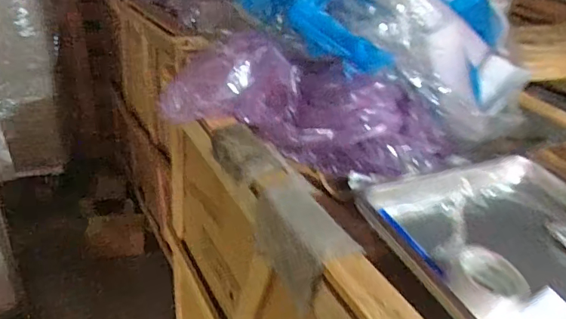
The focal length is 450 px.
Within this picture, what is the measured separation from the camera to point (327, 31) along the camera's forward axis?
2.926ft

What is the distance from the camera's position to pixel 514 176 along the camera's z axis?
78.0cm

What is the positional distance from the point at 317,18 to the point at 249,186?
38.3cm

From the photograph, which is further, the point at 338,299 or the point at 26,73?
the point at 26,73

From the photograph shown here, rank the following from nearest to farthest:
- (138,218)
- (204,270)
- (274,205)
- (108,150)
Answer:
1. (274,205)
2. (204,270)
3. (138,218)
4. (108,150)

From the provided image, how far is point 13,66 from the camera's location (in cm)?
183.8

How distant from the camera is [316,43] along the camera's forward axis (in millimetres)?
914

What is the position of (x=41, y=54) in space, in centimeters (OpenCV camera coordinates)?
(-102.6, -44.3, 190.9)

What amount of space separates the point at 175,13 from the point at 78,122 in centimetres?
125.3

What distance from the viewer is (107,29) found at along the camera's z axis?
2098mm

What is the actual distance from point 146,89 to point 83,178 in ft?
2.439

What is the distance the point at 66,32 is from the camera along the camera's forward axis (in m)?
2.054

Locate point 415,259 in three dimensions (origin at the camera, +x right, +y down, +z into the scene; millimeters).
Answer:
(164, 124, 556)

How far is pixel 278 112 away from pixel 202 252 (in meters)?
0.429

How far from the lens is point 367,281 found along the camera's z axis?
1.829 ft

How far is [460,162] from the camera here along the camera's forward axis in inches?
35.74

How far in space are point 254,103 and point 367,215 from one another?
419 millimetres

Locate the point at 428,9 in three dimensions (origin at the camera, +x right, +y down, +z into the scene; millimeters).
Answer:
(271, -280, 841)

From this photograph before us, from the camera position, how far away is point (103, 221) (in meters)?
2.098

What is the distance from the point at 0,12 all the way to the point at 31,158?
24.22 inches

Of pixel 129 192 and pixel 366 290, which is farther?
pixel 129 192

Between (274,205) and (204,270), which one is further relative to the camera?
(204,270)

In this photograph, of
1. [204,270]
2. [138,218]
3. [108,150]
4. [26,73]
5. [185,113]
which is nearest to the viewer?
[185,113]
